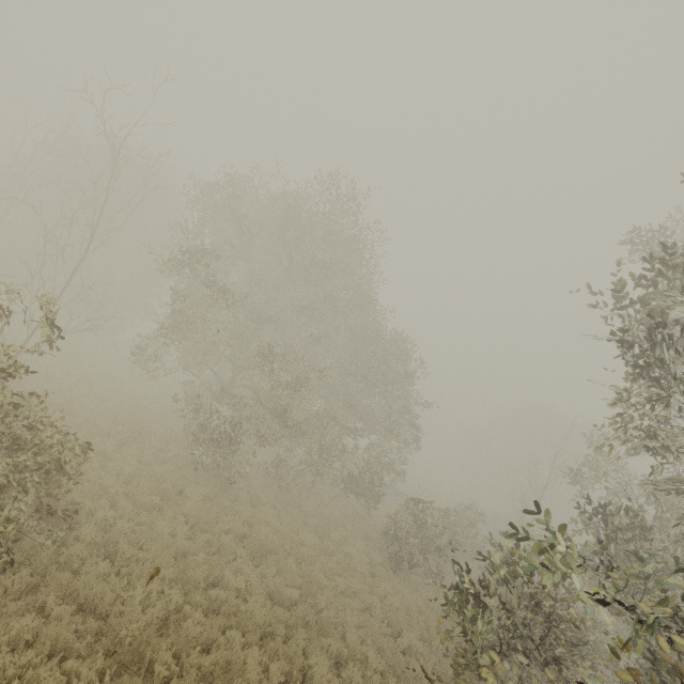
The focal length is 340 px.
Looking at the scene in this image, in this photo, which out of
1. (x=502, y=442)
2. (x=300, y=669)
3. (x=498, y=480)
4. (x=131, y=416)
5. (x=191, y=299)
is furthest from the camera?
(x=502, y=442)

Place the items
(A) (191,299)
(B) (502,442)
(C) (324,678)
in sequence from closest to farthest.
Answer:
(C) (324,678), (A) (191,299), (B) (502,442)

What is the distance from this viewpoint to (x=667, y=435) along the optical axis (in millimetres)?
4496

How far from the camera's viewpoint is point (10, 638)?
621 centimetres

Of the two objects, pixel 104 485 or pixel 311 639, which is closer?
pixel 311 639

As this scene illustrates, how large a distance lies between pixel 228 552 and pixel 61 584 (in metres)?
4.83

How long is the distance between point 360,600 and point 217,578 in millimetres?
5553

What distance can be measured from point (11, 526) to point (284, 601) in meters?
7.61

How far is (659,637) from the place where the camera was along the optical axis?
3.68 m

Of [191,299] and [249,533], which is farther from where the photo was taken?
[191,299]

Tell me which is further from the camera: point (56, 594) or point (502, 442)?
point (502, 442)

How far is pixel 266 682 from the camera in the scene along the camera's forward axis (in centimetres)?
809

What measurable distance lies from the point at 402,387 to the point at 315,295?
733 centimetres

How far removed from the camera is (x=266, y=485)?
709 inches

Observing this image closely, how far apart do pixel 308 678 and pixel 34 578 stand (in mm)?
6756

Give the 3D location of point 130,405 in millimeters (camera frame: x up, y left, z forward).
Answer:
(-3594, 11929, 19328)

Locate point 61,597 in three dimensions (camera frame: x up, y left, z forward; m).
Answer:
(-5.55, 6.09, 7.42)

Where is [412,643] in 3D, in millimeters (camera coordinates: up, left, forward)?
(-10166, -2357, 11516)

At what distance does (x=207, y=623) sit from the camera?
8273mm

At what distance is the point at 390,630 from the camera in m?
11.7

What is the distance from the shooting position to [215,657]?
7645mm
